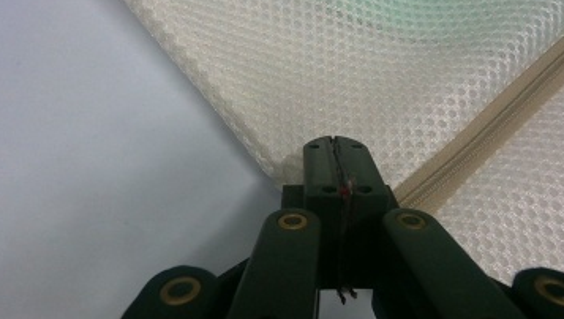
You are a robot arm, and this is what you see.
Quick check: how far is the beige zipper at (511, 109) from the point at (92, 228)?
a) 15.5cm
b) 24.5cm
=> a
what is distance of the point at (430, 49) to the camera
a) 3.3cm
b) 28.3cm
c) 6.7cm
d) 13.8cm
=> d
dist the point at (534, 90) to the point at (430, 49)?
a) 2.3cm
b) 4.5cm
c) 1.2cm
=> b
